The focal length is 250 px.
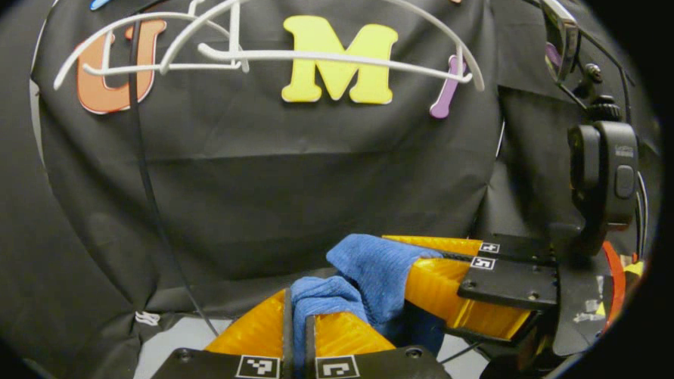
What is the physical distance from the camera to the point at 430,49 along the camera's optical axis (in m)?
0.632

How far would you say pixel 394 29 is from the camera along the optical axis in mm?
559

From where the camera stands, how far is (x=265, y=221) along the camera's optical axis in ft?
2.324

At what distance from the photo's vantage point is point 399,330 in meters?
0.134

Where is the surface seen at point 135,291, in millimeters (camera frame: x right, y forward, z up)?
(-794, 635, -485)

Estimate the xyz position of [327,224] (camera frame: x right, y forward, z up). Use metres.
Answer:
(-0.032, 0.814, -0.134)

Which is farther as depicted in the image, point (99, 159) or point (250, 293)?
point (250, 293)

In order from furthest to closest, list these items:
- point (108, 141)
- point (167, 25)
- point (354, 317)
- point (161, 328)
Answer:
point (161, 328) → point (108, 141) → point (167, 25) → point (354, 317)

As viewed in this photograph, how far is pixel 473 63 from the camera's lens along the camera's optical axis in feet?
0.756

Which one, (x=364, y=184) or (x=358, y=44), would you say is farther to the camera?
(x=364, y=184)

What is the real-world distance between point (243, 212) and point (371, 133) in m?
0.464

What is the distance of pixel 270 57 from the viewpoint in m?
0.151

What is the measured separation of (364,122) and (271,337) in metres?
0.676

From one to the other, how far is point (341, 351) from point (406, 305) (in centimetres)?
7.4

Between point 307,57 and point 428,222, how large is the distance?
2.833ft

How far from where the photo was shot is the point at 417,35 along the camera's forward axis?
59.3 cm

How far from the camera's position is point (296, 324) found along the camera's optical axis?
99mm
